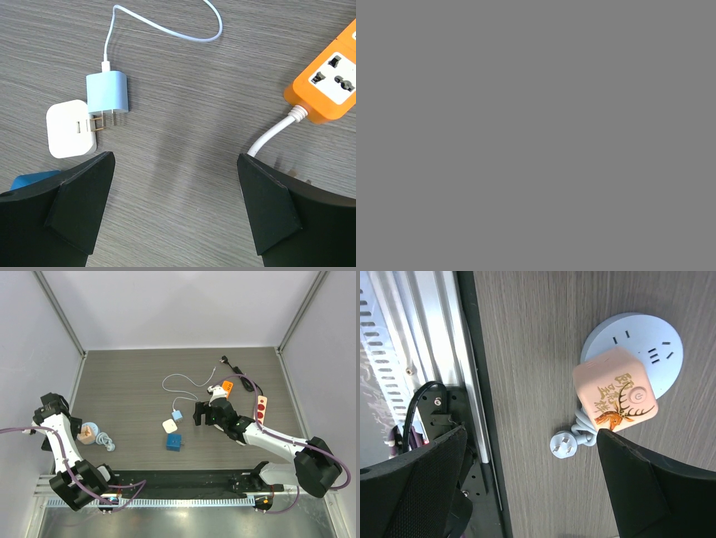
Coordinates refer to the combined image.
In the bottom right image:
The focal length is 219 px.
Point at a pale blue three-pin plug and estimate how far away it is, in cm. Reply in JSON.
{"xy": [561, 444], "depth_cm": 28.9}
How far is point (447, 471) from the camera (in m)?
0.117
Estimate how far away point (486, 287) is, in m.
0.231
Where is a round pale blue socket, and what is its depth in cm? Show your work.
Location: (649, 337)
Opposite edges: (594, 328), (680, 368)
Span in pixels = sqrt((680 - 594)**2 + (368 - 328)**2) = 95 px
Real span ~ 9.8 cm
Depth = focal length * real span / span in pixels = 219 * 9.8 / 95 = 22.6 cm
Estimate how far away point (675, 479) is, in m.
0.070
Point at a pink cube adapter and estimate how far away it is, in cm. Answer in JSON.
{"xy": [614, 388], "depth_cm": 17.7}
